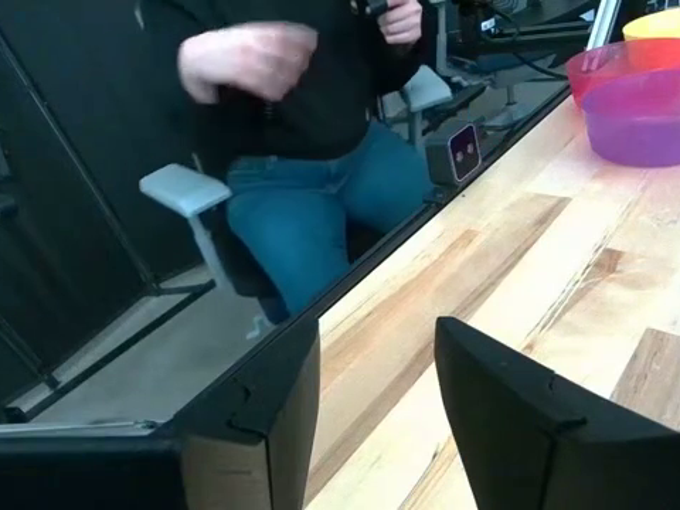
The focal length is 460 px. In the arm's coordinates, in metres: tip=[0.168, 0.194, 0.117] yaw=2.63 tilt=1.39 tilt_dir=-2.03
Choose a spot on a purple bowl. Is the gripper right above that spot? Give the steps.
Purple bowl: at (673, 133)
Going straight down, the gripper lands: below the picture
Offset right in the picture ≈ 0.232 m
Offset up in the picture ≈ 0.273 m
Picture right, in the arm's axes = (cos(yaw), sin(yaw)) = (cos(2.63), sin(2.63)) = (-0.872, 0.490)
Picture up, in the arm's axes = (-sin(yaw), cos(yaw)) = (-0.490, -0.872)
Move = offset right · picture right + offset up · picture up = 0.232 · (-0.872, 0.490) + 0.273 · (-0.490, -0.872) = (-0.336, -0.124) m
Target = tip + move = (0.168, 0.194) + (-0.336, -0.124) = (-0.168, 0.070) m
Length of the move = √((-0.336)² + (-0.124)²) = 0.358 m
Lined up (within 0.02 m)? 0.358 ≥ 0.02, so no
